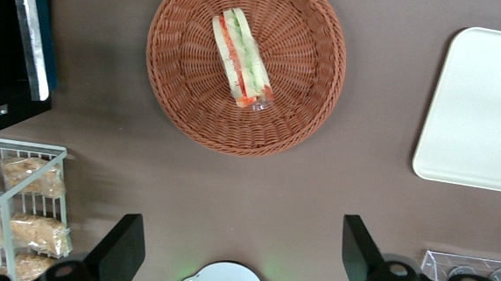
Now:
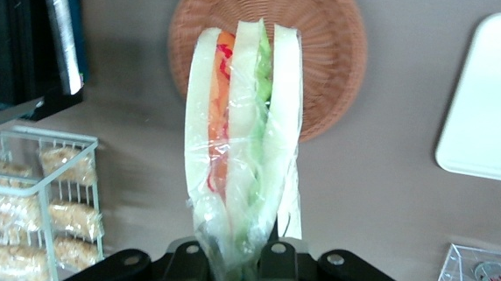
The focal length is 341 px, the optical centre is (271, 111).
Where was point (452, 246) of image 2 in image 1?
[427, 252]
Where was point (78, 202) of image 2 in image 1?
[43, 216]
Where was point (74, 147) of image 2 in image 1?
[41, 157]
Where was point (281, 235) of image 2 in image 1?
moved
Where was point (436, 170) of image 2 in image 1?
[413, 177]
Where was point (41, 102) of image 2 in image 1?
[4, 110]
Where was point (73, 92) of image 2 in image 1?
[42, 98]
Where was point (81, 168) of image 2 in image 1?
[48, 180]
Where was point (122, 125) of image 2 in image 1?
[93, 134]
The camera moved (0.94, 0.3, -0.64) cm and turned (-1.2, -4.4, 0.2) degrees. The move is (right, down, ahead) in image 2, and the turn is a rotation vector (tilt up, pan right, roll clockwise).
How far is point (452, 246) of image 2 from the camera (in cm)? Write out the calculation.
Match in image 1: (427, 252)
Lens distortion: small
With the camera's turn undone = (427, 252) rotated by (1.2, 4.4, -0.2) degrees = (459, 248)
Shift in x = 459 − 452 = 7 px, too small to triangulate
Depth ≈ 64.5 cm
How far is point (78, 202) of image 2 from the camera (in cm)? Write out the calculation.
Match in image 1: (43, 216)
Lens distortion: small
With the camera's turn undone = (43, 216) rotated by (1.2, 4.4, -0.2) degrees = (81, 204)
Shift in x = 81 − 78 = 3 px, too small to triangulate
Depth ≈ 71.3 cm
